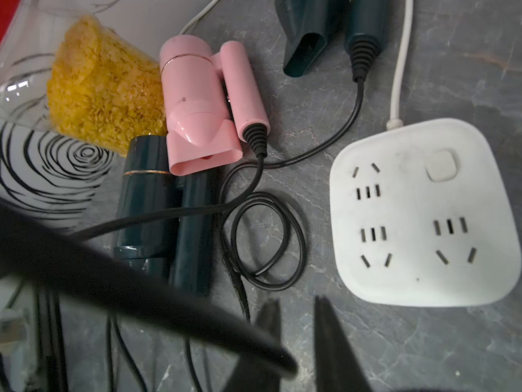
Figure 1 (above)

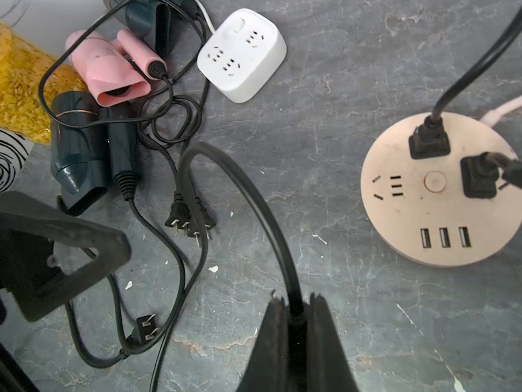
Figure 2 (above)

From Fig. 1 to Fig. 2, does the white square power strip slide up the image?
Yes.

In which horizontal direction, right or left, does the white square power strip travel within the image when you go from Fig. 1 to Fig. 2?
Left.

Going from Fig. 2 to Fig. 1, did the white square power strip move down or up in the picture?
Down.

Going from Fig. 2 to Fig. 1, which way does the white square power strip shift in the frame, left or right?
Right.

